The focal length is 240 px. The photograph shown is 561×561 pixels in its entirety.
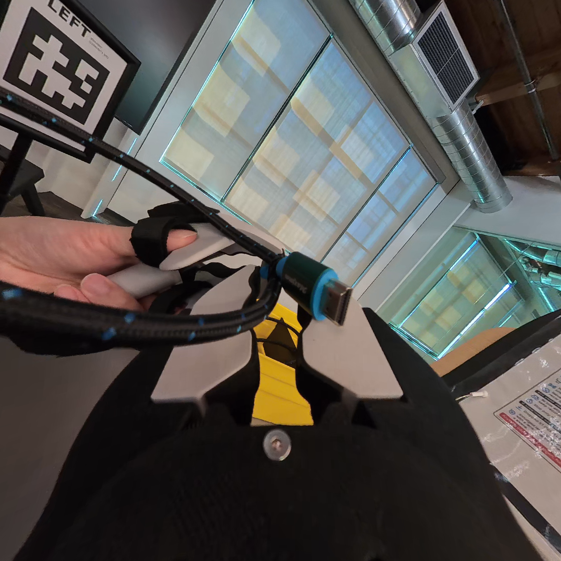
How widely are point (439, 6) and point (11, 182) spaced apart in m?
2.788

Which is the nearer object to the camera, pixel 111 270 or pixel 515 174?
pixel 111 270

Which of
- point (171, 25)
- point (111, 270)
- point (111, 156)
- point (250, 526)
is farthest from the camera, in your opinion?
point (171, 25)

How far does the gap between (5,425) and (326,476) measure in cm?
25.5

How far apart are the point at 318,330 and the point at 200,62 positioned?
118.24 inches

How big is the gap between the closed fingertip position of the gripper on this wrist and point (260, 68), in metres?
3.061

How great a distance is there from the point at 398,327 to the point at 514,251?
6.528 feet

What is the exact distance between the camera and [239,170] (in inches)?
104.43

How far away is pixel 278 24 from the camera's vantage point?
225.4 centimetres

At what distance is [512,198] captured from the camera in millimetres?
2781

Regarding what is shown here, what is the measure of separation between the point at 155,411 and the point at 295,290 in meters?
0.058

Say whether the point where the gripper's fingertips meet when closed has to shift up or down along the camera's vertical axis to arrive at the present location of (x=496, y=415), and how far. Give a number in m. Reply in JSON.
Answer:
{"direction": "down", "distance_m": 0.198}

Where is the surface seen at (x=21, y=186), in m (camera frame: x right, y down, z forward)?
(-1.151, -0.418, 1.045)

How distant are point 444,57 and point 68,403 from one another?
2933 millimetres

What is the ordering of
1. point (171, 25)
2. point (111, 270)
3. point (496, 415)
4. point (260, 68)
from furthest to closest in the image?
1. point (260, 68)
2. point (171, 25)
3. point (496, 415)
4. point (111, 270)

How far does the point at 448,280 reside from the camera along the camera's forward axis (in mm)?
4174

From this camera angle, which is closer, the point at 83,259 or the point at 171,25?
the point at 83,259

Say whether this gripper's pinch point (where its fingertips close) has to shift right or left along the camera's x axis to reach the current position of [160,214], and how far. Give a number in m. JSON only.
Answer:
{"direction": "left", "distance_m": 0.088}

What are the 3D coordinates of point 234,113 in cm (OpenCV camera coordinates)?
(-48.0, -173.3, 243.8)

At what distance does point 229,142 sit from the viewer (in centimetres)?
252.6

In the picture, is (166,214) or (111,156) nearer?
(111,156)

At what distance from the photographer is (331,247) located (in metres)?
3.329

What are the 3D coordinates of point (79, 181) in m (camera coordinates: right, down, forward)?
(-1.779, -0.872, 2.082)

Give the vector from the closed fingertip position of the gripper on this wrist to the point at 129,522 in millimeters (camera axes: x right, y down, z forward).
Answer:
(-24, 48, -105)

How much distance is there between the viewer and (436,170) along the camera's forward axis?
3209mm

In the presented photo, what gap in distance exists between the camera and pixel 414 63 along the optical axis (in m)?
1.909

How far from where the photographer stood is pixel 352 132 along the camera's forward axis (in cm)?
281.2
